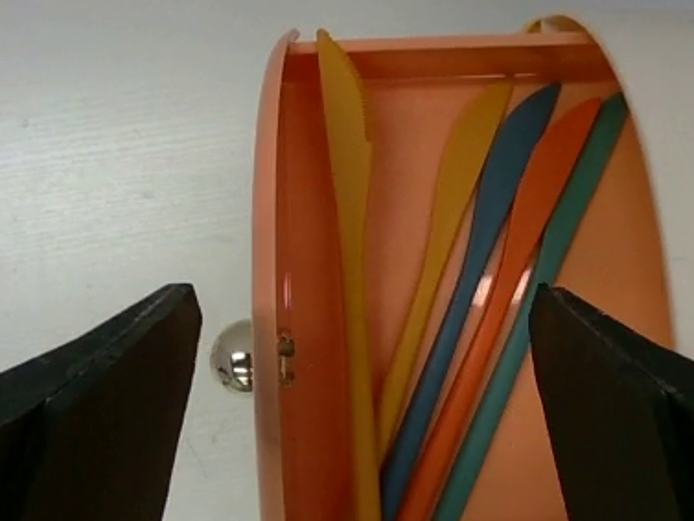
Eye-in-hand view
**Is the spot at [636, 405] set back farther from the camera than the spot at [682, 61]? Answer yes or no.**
No

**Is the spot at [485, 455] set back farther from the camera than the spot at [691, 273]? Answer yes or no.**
Yes

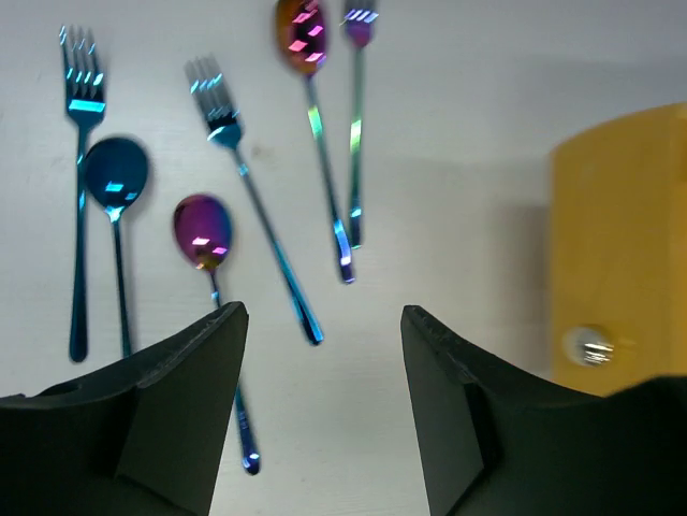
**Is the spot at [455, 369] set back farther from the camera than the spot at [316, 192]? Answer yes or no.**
No

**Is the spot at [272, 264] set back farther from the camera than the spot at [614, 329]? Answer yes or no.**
Yes

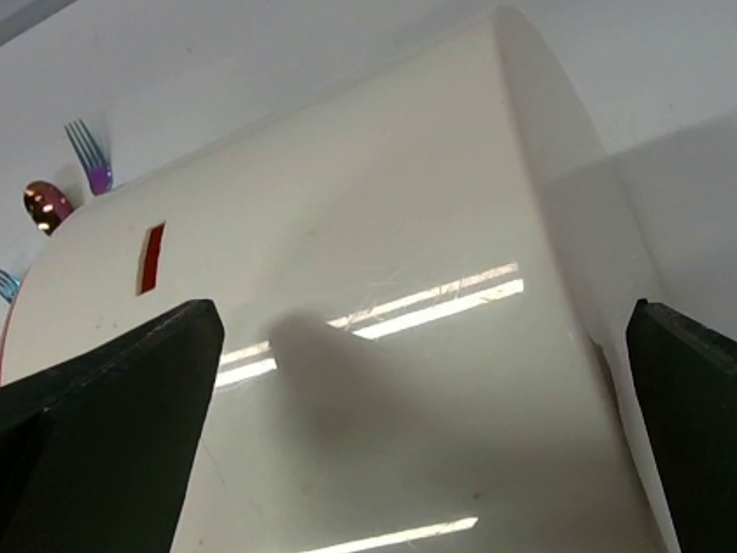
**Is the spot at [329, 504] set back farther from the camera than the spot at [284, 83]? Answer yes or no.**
No

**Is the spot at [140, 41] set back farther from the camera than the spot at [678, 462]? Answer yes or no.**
Yes

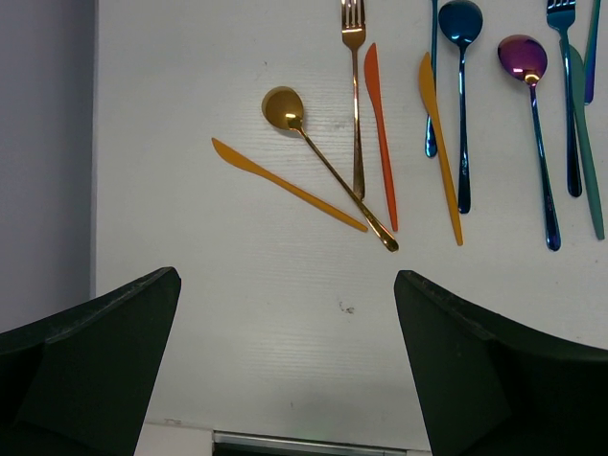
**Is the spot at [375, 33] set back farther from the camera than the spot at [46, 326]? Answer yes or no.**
Yes

